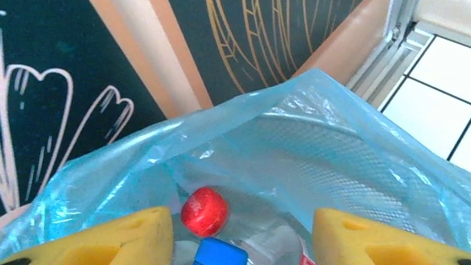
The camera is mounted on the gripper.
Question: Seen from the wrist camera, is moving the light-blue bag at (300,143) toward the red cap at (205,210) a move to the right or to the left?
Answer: left

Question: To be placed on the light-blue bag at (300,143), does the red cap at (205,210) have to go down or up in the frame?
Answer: up

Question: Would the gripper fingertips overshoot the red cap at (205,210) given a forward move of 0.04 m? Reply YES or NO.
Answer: NO.

